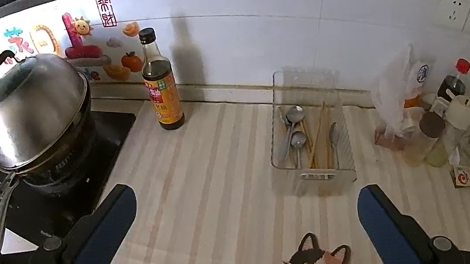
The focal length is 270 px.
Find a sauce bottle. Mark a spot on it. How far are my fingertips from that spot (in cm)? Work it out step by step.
Where the fingertips would meet: at (246, 179), depth: about 13.1 cm
Sauce bottle: at (158, 77), depth: about 49.0 cm
Ahead = object depth - fingertip depth = 49.0 - 13.1 = 35.9 cm
Right of the fingertips: about -16.6 cm
Down from the fingertips: about -9.4 cm
Distance = sqrt(ahead^2 + right^2 + down^2) = sqrt(35.9^2 + (-16.6)^2 + (-9.4)^2) = 40.7 cm
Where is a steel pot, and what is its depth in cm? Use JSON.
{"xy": [39, 101], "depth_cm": 38.7}
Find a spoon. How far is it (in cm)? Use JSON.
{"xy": [298, 141], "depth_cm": 54.7}
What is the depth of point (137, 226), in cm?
43.0
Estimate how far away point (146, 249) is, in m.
0.399
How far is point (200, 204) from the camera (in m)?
0.463
